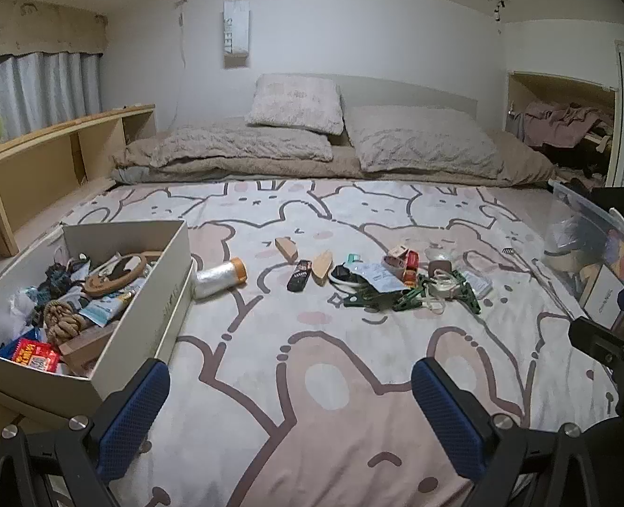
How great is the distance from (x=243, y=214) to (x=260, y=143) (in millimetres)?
409

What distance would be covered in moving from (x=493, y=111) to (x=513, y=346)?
1.590m

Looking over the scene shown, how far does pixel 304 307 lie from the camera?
1.336ft

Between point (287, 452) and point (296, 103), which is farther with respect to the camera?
point (296, 103)

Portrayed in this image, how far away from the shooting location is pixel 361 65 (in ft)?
3.885

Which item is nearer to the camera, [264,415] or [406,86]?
[264,415]

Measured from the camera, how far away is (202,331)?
14.02 inches

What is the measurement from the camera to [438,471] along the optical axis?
19.3 cm

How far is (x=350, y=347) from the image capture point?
1.115 ft

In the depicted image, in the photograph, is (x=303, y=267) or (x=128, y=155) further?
(x=128, y=155)

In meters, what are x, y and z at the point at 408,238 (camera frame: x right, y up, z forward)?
(0.212, 0.036, 0.613)

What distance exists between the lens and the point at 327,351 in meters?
0.334

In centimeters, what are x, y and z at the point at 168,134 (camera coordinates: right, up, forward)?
(-56.2, 49.0, 98.7)

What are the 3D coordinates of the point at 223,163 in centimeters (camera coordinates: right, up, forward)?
(-30.3, 32.0, 94.5)

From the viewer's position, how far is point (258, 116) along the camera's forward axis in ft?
3.407

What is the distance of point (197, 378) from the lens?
28.5cm

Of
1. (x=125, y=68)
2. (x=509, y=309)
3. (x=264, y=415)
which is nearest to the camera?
(x=264, y=415)

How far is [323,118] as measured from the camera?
3.525 feet

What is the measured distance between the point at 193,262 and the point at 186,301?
0.248ft

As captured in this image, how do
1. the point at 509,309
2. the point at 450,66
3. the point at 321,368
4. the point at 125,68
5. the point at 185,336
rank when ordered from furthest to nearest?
the point at 450,66, the point at 125,68, the point at 509,309, the point at 185,336, the point at 321,368

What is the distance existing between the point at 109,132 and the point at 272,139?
27.67 inches

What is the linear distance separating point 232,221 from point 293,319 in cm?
38.1

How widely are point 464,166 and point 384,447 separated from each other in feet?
3.632
